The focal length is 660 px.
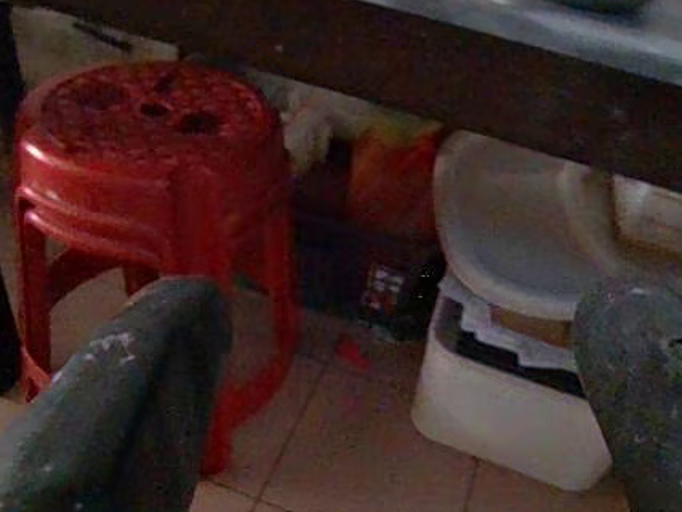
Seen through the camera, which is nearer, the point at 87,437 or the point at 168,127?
the point at 87,437

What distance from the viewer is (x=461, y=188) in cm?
90.9

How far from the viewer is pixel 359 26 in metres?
0.421

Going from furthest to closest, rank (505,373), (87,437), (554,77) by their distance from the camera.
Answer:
(505,373) > (554,77) > (87,437)

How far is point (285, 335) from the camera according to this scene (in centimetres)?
103.8

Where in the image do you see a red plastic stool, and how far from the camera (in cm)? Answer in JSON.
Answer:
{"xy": [149, 183], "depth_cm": 65.7}

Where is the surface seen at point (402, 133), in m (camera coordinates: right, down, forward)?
(0.086, -0.169, 0.907)

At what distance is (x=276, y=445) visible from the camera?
97.1 centimetres

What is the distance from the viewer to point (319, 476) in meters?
0.946

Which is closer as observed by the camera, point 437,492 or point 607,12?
point 607,12

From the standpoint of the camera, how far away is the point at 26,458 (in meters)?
0.061

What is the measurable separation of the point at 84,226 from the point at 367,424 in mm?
545

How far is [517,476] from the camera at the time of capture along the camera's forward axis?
100.1cm

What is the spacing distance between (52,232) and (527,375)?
621 mm

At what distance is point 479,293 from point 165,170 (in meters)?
0.444

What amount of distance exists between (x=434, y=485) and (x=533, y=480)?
0.165 m

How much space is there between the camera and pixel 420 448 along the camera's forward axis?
3.297ft

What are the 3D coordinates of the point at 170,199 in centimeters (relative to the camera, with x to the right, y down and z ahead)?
(-17.1, -5.7, 66.4)
